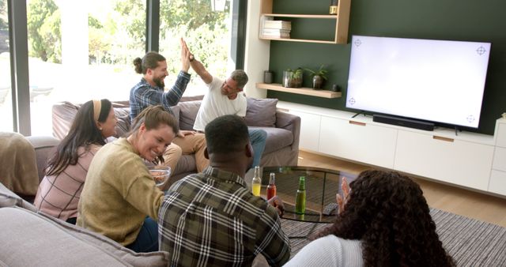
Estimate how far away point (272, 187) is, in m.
2.80
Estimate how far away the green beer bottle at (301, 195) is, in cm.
277.5
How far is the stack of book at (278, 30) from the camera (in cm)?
594.5
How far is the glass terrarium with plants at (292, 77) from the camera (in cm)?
592.2
